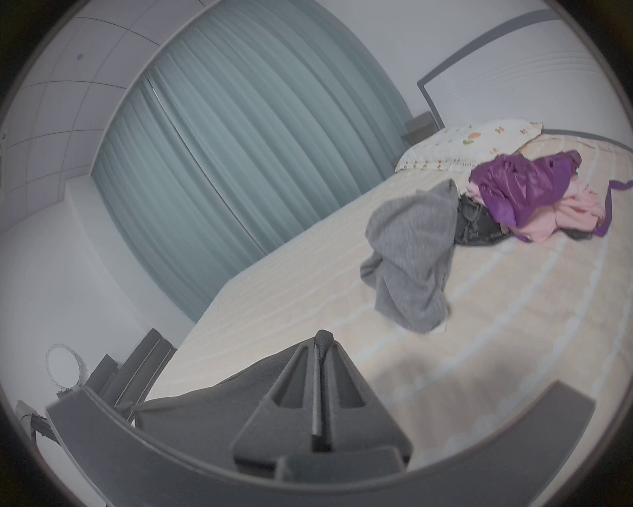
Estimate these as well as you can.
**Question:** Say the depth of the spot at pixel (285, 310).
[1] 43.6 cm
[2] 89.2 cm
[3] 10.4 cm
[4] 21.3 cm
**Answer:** 1

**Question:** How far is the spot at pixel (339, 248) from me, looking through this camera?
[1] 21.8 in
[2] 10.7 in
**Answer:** 1

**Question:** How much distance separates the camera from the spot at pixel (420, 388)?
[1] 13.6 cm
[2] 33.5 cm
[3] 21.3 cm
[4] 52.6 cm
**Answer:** 1

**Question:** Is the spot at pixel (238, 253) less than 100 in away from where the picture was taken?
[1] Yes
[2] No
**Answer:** 1

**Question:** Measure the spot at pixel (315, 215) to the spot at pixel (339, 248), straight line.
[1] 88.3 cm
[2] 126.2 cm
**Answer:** 1

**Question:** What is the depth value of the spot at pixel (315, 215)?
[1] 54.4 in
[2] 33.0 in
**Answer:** 1

